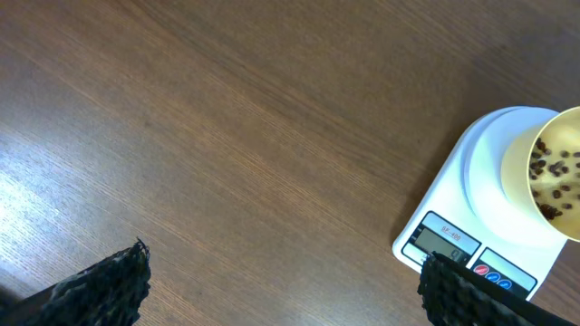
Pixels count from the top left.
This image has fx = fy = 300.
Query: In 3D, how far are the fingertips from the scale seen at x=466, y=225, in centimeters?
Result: 28 cm.
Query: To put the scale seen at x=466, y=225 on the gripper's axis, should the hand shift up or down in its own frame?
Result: Down.
